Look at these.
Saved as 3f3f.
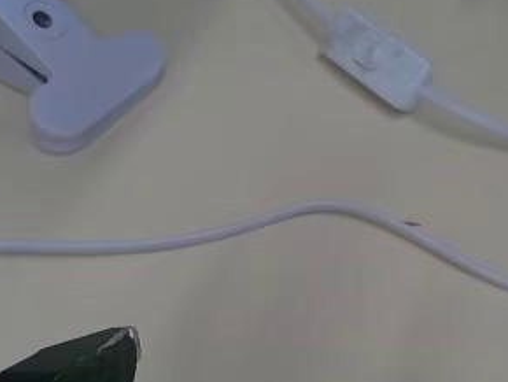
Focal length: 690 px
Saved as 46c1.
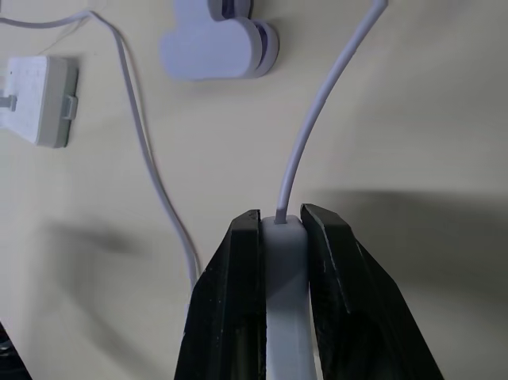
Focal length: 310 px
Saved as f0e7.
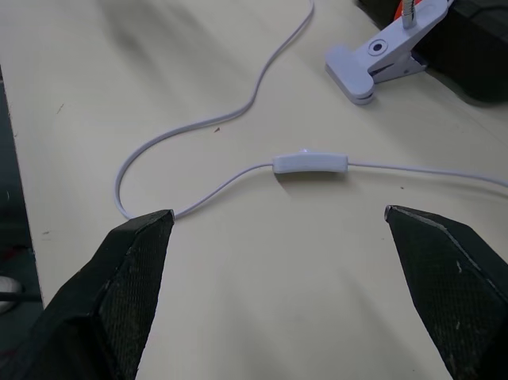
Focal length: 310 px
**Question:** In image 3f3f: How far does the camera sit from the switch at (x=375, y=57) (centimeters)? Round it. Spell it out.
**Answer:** Thirty-two centimetres.

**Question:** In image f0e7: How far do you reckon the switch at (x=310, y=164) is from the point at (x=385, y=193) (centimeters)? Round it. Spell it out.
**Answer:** Six centimetres.

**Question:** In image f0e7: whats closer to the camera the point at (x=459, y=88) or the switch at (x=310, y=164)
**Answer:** The switch at (x=310, y=164).

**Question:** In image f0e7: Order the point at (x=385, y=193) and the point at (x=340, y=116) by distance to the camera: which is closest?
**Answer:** The point at (x=385, y=193).

